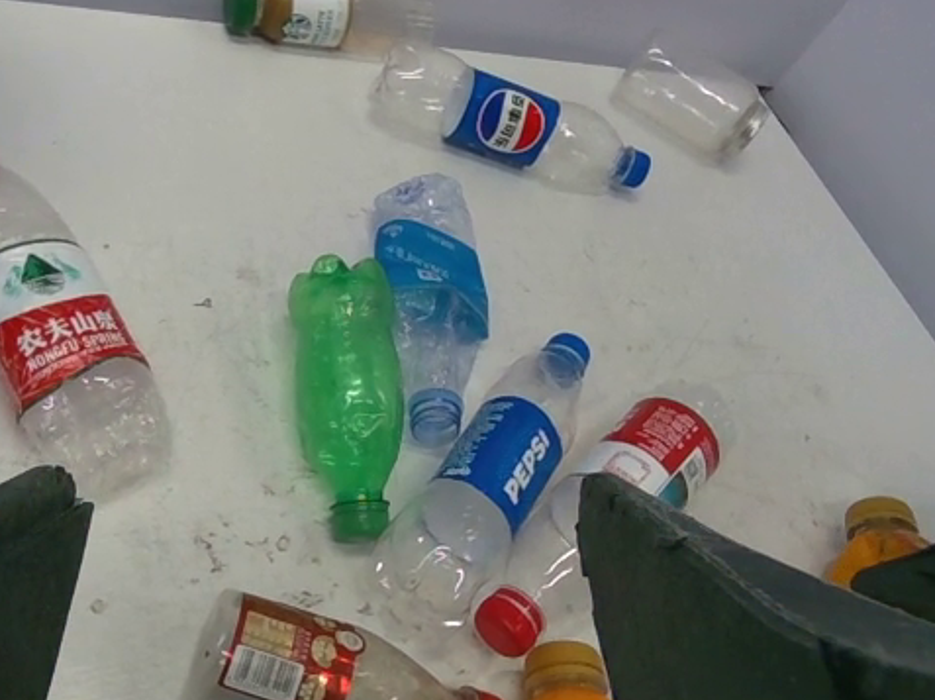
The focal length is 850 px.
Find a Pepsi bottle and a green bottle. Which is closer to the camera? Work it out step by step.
Pepsi bottle: pixel (453, 104), depth: about 64.7 cm
Green bottle: pixel (349, 389), depth: about 45.9 cm
Depths: 45.9 < 64.7
Answer: green bottle
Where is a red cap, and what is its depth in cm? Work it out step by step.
Position in the image: (506, 616)
Opposite edges: (487, 599), (532, 644)
Span in the image = sqrt((532 - 487)^2 + (644 - 599)^2) = 64 px
Actual span: about 3.1 cm
Depth = focal length * actual span / span in the image = 850 * 3.1 / 64 = 41.2 cm
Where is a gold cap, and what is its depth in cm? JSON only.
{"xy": [563, 659], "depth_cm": 42.5}
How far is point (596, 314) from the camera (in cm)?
62.8
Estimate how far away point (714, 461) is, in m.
0.510
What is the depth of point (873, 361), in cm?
70.3
